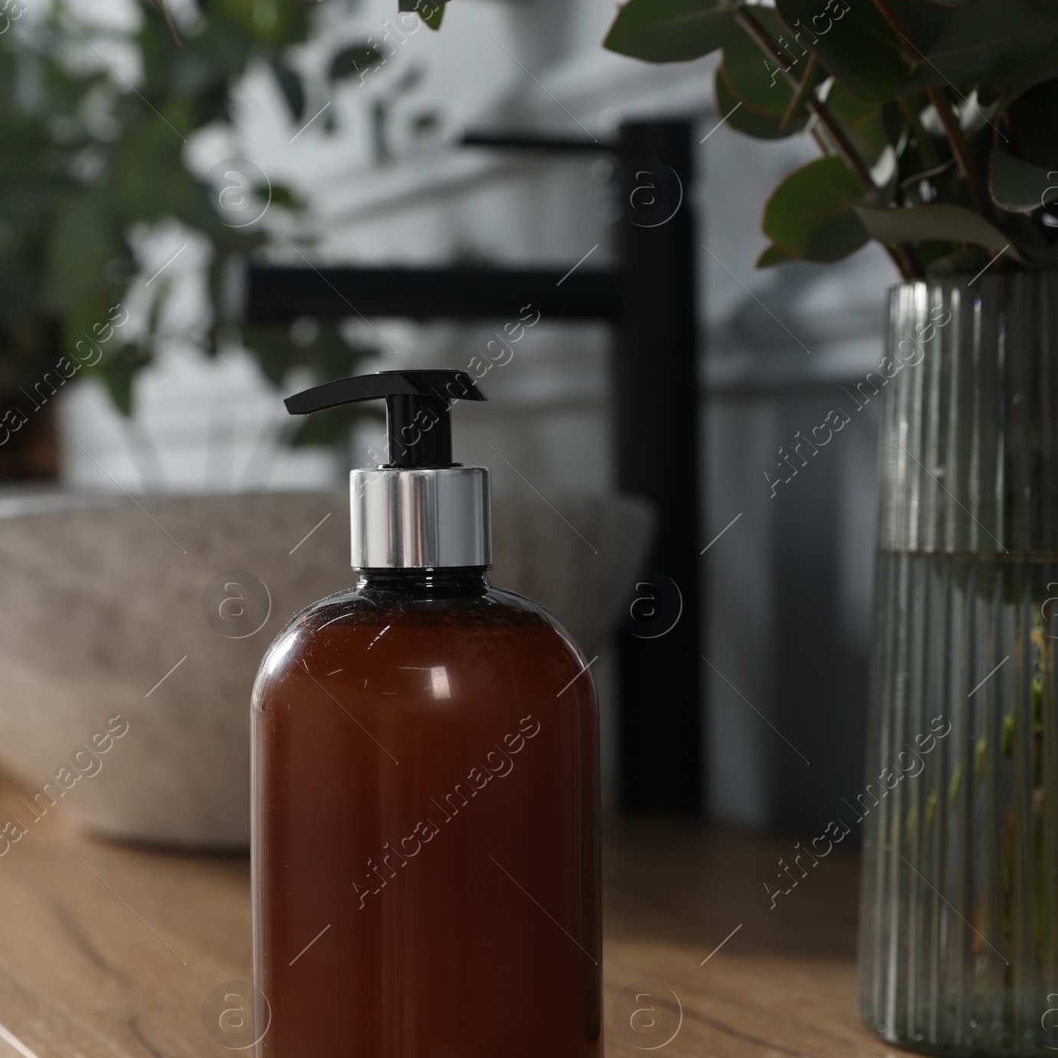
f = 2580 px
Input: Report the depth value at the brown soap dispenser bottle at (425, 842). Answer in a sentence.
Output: The brown soap dispenser bottle at (425, 842) appears at a camera distance of 0.553 m.
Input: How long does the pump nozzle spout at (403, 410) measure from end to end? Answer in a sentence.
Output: The longest visible dimension of the pump nozzle spout at (403, 410) is 0.044 m.
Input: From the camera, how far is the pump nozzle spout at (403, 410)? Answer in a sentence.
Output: From where the picture was taken, the pump nozzle spout at (403, 410) is about 0.573 m away.
